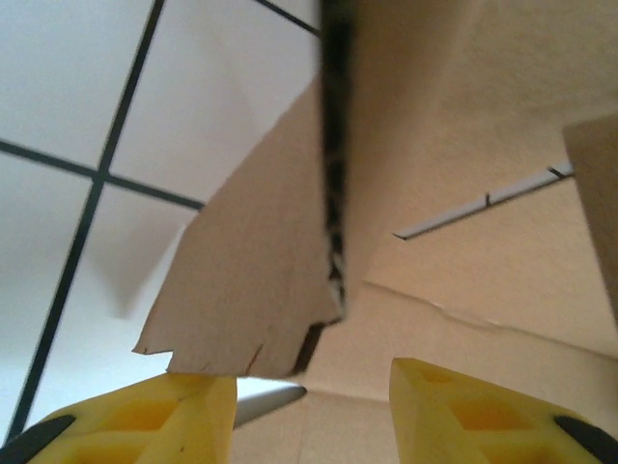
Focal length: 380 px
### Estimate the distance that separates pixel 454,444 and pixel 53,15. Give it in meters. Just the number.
0.172

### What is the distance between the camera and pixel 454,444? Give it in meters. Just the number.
0.057

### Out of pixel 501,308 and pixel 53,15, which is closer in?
pixel 53,15

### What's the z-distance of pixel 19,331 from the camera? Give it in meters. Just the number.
0.118

